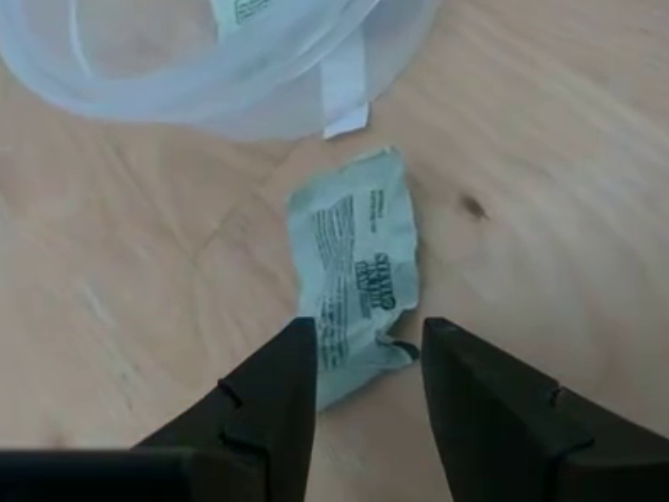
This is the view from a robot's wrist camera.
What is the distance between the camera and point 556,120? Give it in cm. 10.9
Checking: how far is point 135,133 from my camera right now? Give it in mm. 161
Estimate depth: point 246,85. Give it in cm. 14.2
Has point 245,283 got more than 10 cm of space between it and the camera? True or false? True
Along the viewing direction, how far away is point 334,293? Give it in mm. 117
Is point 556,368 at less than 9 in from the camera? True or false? True
